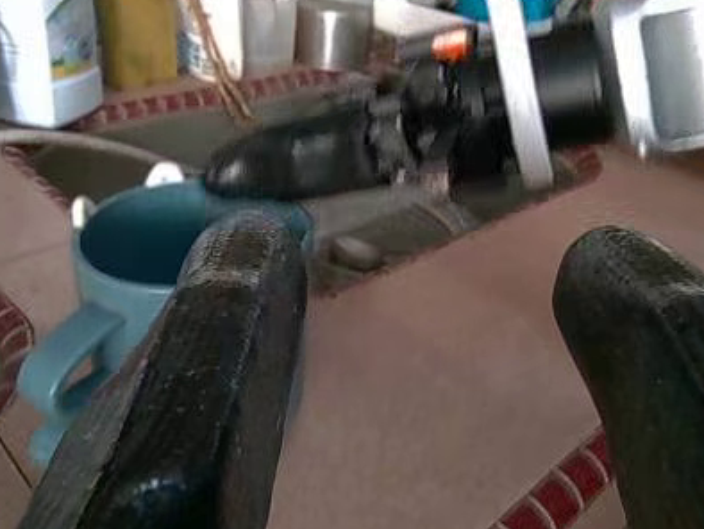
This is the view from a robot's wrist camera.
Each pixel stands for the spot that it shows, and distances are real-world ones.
Query: Please compute the straight-line distance between the spot at (x=335, y=77) and the spot at (x=234, y=413).
Result: 29.3 inches
Query: Please compute the straight-line distance between the spot at (x=433, y=331) and the spot at (x=420, y=508).
Result: 4.4 inches
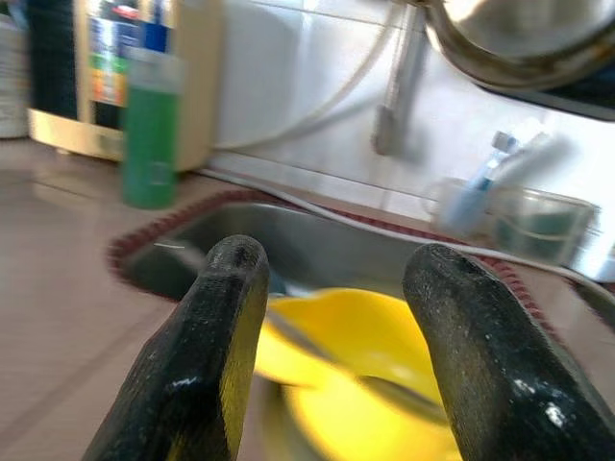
Query: Please compute the straight-line distance between the spot at (x=27, y=361) and the spot at (x=596, y=185).
Result: 25.2 inches
Query: Please compute the straight-line distance between the spot at (x=593, y=156) and the spot at (x=310, y=206).
Result: 16.6 inches
